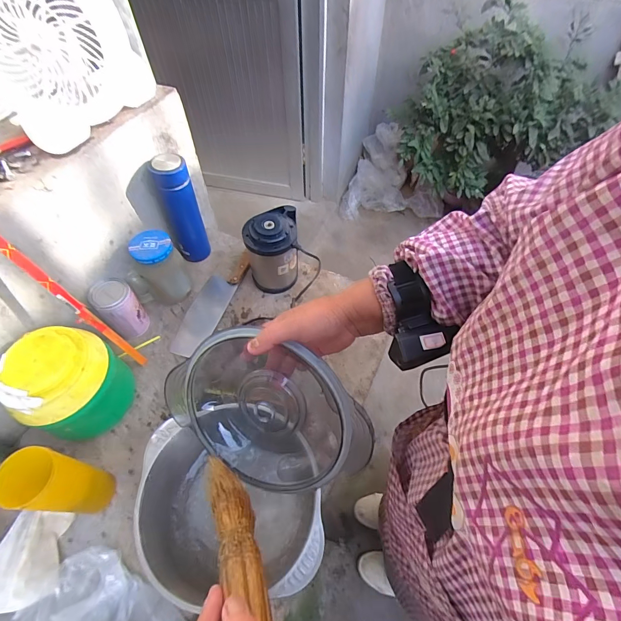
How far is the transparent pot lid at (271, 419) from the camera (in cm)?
42.2
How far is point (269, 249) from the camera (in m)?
0.67
